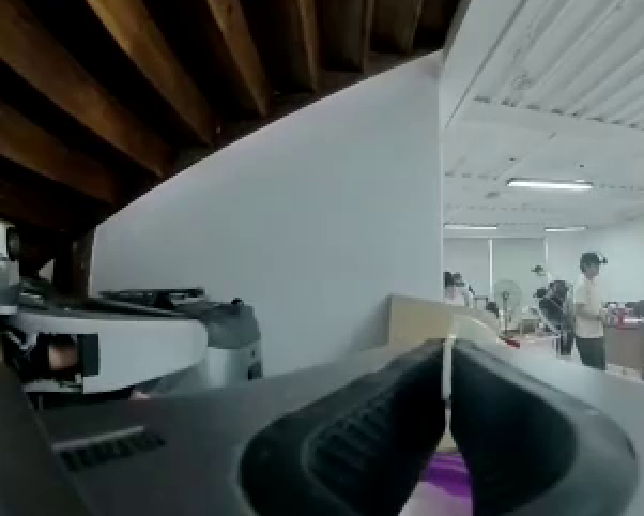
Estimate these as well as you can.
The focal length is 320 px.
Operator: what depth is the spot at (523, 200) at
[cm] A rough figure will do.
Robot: 383 cm.
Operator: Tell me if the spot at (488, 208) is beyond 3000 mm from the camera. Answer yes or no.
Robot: yes
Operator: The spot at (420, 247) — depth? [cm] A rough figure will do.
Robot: It's 156 cm away.
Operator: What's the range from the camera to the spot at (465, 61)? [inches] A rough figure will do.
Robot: That's 54 in.
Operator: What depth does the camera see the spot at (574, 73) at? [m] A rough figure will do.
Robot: 1.46 m from the camera.
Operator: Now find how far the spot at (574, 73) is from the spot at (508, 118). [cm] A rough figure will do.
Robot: About 66 cm apart.
